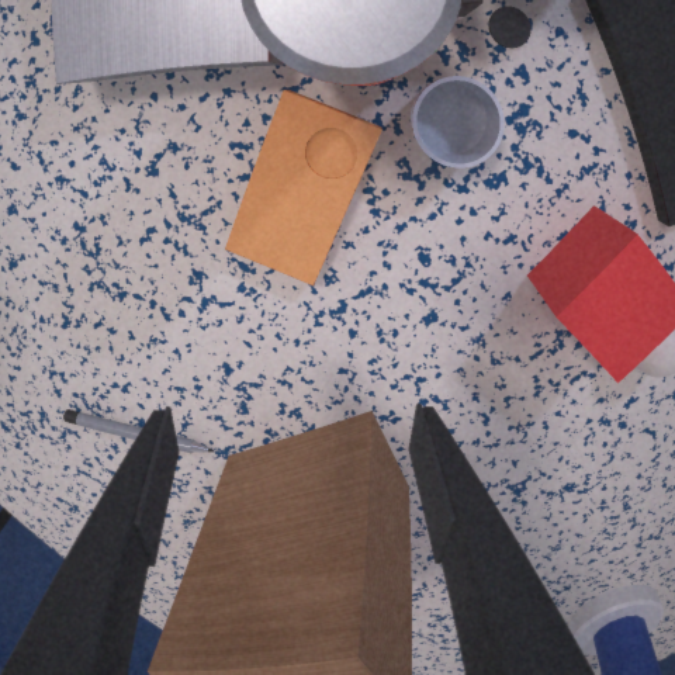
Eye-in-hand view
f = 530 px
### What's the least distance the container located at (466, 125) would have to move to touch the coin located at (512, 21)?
Approximately 0.026 meters.

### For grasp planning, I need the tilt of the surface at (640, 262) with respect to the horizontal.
Approximately 0 deg.

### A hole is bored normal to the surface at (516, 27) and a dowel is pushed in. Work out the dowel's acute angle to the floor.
Approximately 90 deg.

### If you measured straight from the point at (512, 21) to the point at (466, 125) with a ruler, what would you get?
Approximately 0.058 meters.

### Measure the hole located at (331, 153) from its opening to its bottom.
Approximately 0.003 meters.

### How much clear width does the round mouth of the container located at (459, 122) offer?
Approximately 0.036 meters.

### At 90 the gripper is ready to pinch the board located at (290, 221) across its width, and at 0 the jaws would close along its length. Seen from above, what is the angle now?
Approximately 68 deg.

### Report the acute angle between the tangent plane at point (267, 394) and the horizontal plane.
Approximately 0 deg.

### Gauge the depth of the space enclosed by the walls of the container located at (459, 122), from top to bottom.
Approximately 0.024 meters.

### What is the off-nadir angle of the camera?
Approximately 27 deg.

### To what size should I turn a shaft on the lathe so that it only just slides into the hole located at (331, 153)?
Approximately 0.024 meters.

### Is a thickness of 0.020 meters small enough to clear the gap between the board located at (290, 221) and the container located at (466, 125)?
No.

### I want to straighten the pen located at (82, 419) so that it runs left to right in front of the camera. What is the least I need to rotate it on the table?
Approximately 10 deg.

